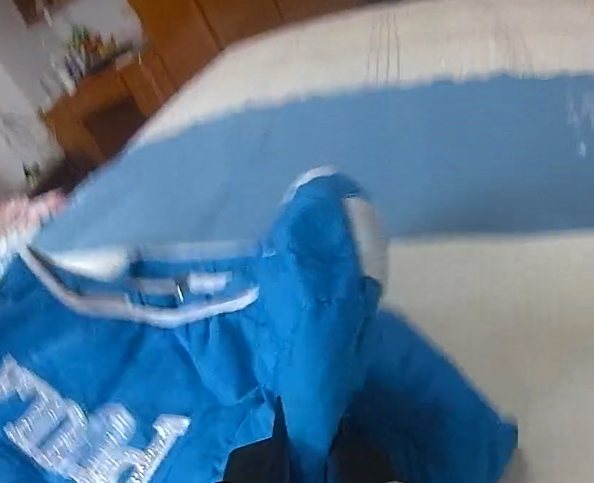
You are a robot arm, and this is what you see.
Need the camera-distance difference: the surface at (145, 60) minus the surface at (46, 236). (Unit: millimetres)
Approx. 1534 millimeters
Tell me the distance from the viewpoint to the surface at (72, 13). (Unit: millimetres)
Approx. 2516 millimeters
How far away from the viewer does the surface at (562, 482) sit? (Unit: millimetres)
Approx. 162 millimeters
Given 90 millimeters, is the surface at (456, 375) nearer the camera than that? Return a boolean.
False
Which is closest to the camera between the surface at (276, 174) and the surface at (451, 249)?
The surface at (451, 249)
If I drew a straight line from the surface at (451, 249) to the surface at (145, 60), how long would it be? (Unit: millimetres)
Approx. 2284 millimeters
